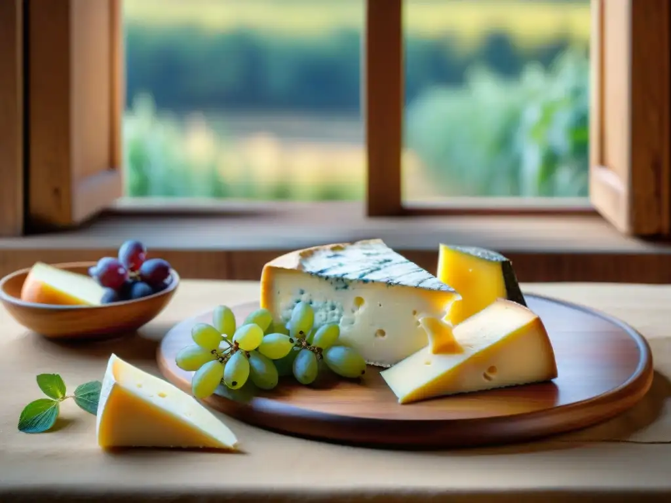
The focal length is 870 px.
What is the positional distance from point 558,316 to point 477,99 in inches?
48.5

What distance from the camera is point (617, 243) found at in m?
1.74

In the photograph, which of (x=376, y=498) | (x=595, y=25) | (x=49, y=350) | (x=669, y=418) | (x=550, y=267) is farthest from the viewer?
(x=595, y=25)

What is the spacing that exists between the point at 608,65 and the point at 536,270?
2.09ft

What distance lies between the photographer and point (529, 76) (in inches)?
84.5

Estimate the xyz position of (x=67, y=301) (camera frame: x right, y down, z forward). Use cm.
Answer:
(-30, 6, 96)

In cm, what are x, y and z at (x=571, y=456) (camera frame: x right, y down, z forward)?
(18, 16, 66)

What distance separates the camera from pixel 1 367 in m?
0.88

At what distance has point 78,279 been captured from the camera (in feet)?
3.33

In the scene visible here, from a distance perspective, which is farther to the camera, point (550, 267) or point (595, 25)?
point (595, 25)

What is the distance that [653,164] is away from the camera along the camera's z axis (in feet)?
5.90

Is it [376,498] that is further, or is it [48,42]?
[48,42]

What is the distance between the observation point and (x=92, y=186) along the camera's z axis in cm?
198

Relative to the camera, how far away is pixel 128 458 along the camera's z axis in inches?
25.8

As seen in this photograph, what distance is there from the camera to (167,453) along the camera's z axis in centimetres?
67

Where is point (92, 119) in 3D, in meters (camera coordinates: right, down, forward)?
(-0.58, -0.31, 2.06)

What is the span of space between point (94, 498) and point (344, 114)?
168 cm

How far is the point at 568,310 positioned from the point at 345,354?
36cm

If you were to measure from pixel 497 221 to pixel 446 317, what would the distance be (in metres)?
1.16

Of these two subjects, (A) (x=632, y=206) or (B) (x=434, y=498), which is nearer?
(B) (x=434, y=498)

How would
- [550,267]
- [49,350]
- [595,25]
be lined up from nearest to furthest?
[49,350], [550,267], [595,25]

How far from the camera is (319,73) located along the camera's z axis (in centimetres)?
218

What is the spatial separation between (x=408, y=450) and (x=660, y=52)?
4.53 feet
